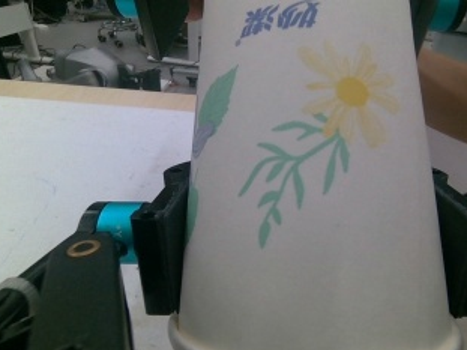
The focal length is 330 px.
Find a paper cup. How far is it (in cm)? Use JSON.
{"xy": [314, 272], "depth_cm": 6.5}
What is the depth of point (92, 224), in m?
0.08
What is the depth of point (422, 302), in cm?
6.8
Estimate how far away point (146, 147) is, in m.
0.41
